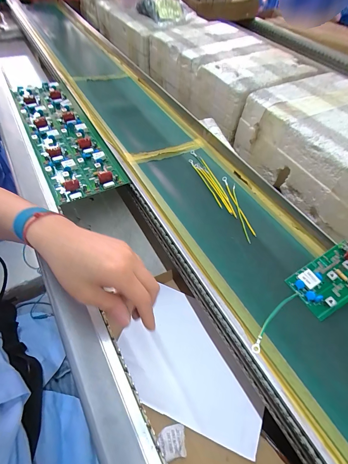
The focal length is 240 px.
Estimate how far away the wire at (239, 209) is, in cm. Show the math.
Endpoints: (223, 176), (250, 243)
Physical size ≈ 12.6 cm
Size in pixels = √((250 - 223)² + (243 - 176)²) = 72 px
Depth = focal length · physical size / size in pixels = 240 · 12.6 / 72 = 42.0 cm
